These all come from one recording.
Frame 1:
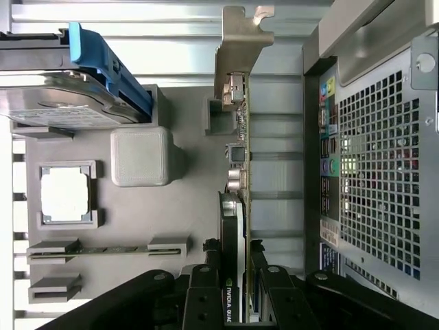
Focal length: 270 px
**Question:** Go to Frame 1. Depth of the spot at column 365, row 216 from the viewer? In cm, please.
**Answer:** About 18.4 cm.

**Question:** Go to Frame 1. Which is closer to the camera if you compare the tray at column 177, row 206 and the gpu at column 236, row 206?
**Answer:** The gpu.

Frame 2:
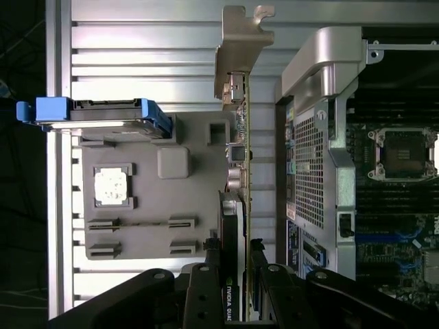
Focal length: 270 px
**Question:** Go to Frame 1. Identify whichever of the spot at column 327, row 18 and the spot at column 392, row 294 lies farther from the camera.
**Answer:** The spot at column 327, row 18.

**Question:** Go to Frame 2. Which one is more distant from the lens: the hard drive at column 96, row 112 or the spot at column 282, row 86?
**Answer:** The spot at column 282, row 86.

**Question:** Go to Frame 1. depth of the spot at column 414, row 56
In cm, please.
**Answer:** About 12.3 cm.

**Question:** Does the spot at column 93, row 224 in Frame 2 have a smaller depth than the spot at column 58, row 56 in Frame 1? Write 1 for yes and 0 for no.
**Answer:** 0

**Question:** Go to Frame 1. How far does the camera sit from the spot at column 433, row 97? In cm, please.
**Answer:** About 12.5 cm.

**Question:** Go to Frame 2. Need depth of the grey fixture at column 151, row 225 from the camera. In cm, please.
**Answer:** About 36.7 cm.

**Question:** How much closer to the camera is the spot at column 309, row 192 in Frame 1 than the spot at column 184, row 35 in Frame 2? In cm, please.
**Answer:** 13.2 cm.

